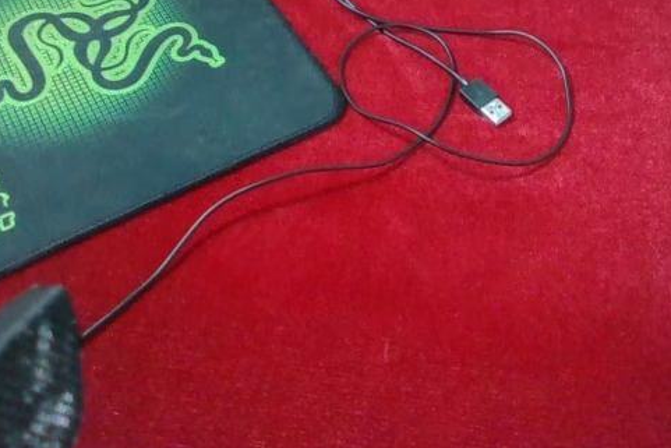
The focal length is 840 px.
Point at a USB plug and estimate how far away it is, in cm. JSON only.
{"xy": [479, 95], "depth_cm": 46.3}
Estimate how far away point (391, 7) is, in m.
0.519
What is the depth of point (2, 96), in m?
0.482
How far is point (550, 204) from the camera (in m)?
0.421
